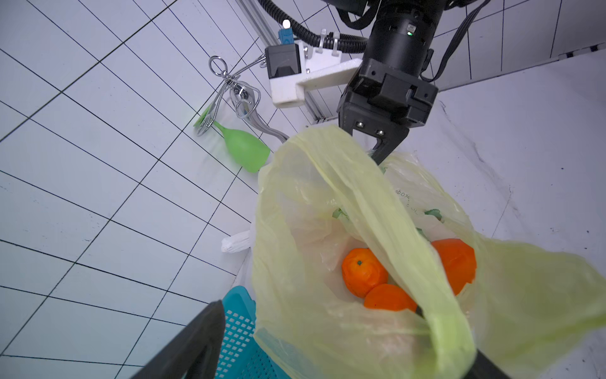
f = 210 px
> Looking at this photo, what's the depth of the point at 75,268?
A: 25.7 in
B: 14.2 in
B
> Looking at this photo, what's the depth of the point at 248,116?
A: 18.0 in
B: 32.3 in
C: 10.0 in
A
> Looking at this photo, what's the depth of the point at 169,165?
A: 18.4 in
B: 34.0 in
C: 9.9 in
A
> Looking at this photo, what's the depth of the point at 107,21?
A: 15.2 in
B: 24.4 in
A
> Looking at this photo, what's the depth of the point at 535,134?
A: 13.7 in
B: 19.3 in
A
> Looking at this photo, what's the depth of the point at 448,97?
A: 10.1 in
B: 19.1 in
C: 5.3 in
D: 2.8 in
B
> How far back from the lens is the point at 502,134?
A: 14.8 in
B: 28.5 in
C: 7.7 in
A
